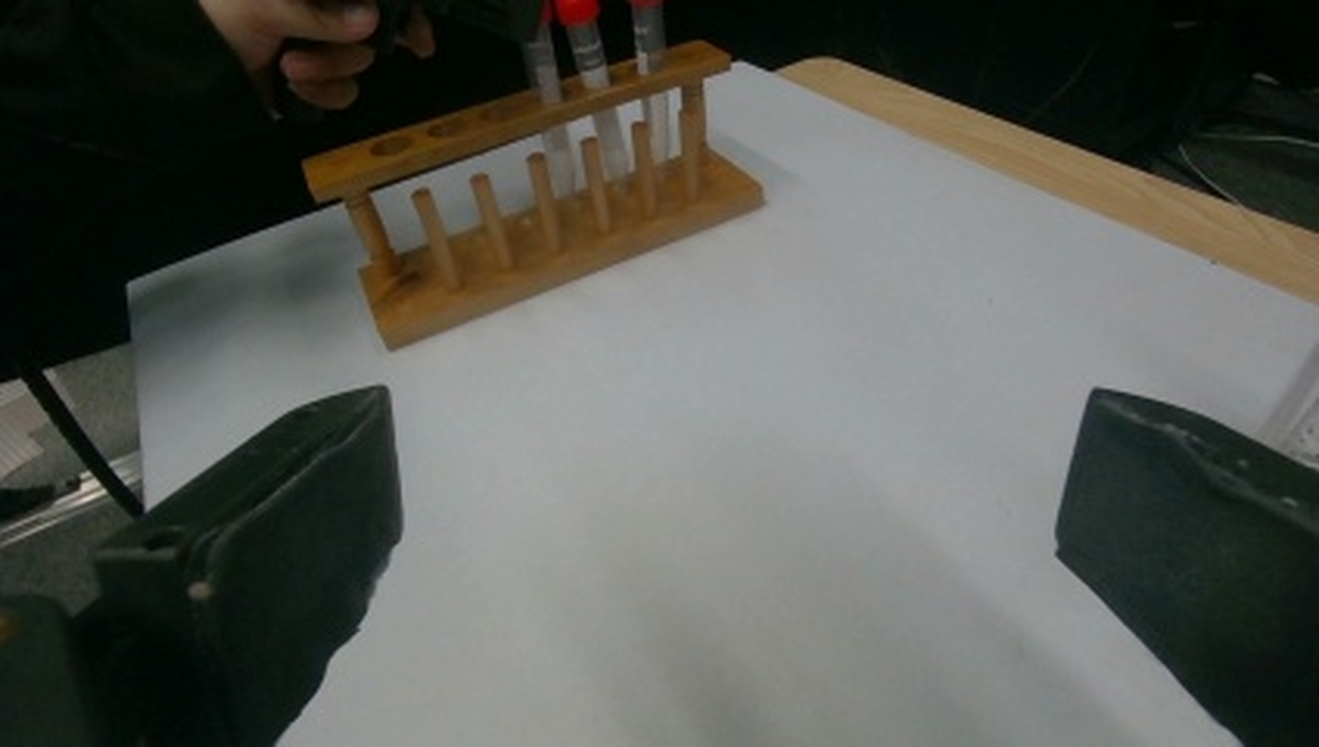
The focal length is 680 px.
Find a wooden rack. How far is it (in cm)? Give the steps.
Pixel: (483, 269)
Edges: (510, 98), (570, 278)
Apparent size = sqrt((570 - 510)^2 + (278 - 98)^2) = 190 px
Physical size: about 10.3 cm
Distance from the camera = focal length * physical size / apparent size = 680 * 10.3 / 190 = 36.9 cm
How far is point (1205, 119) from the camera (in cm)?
150.6
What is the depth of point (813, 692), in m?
0.218
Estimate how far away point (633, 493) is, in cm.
28.1
